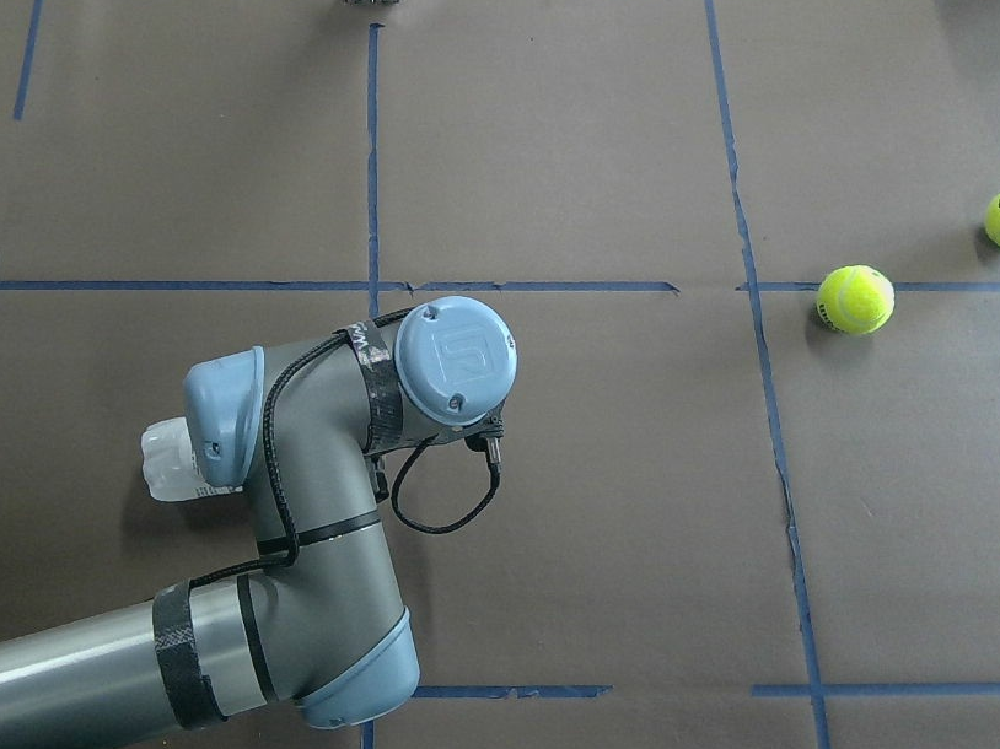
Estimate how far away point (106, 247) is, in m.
0.913
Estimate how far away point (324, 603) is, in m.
0.476
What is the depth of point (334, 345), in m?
0.509
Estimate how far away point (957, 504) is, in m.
0.823
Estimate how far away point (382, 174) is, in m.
0.944
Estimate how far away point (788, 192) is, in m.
0.941
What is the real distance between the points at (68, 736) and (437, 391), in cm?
27.4
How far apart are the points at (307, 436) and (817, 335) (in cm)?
63.3
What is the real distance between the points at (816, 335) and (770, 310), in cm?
5.2
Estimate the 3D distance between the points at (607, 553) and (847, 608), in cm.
22.3
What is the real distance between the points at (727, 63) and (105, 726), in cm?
94.9
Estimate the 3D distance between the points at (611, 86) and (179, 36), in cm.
50.8
